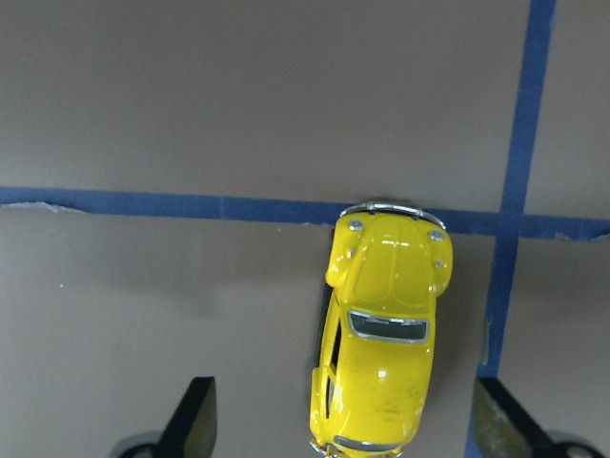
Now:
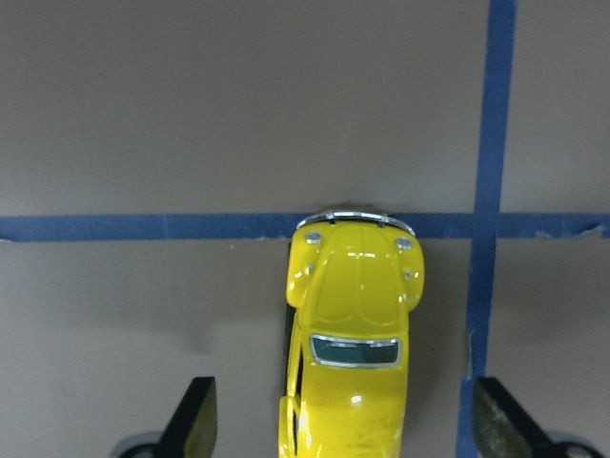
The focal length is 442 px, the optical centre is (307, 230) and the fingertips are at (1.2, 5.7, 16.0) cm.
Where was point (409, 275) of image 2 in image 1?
[439, 264]
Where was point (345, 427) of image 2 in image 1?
[375, 393]
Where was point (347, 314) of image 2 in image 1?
[382, 295]
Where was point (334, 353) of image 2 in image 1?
[369, 328]
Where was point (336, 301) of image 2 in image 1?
[373, 283]
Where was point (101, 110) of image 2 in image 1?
[173, 99]
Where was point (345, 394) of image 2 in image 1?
[377, 364]
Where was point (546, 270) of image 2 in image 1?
[563, 269]
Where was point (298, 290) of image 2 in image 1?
[339, 271]
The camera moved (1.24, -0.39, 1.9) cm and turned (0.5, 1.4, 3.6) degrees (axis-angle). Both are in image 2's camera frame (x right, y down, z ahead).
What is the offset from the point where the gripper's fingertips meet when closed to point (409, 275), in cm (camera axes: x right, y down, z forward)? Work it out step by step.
In image 1: (439, 264)
Lens distortion: small
Corrected for the turn = (439, 264) rotated by (-0.5, -1.4, -3.6) degrees = (429, 260)
Disparity in x = 429 - 409 = 20 px
Pixels from centre = 429 - 307 = 122 px
Depth = (focal length * move right - pixels from centre * move ahead) / disparity = (442 * 1.24 - 122 * 1.9) / 20 = (548.08 - 231.8) / 20 = 316.28 / 20 = 15.8 cm
Right of the camera = (x - centre x) * depth / focal length = (409 - 307) * 15.8 / 442 = 3.6 cm
Down from the camera = (y - centre y) * depth / focal length = (275 - 230) * 15.8 / 442 = 1.6 cm
Offset = (right, down, depth) - fingertips = (3.6, 1.6, 15.8) - (1.2, 5.7, 16.0) = (2.4, -4.1, -0.2) cm
Would closing now pinch that exact spot? no
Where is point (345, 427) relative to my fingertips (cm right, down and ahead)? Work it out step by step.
In image 1: (375, 393)
Lens distortion: small
Corrected for the turn = (375, 393) rotated by (-0.5, -1.4, -3.6) degrees = (374, 393)
Disparity in y = 393 - 427 = -34 px
Pixels from centre = 393 - 230 = 163 px
Depth = (focal length * move down - pixels from centre * move ahead) / disparity = (442 * (-0.39) - 163 * 1.9) / (-34) = (-172.38 - 309.7) / (-34) = -482.08 / (-34) = 14.2 cm
Right of the camera = (x - centre x) * depth / focal length = (345 - 307) * 14.2 / 442 = 1.2 cm
Down from the camera = (y - centre y) * depth / focal length = (427 - 230) * 14.2 / 442 = 6.3 cm
Offset = (right, down, depth) - fingertips = (1.2, 6.3, 14.2) - (1.2, 5.7, 16.0) = (0.0, 0.6, -1.8) cm
Would closing now pinch that exact spot? yes
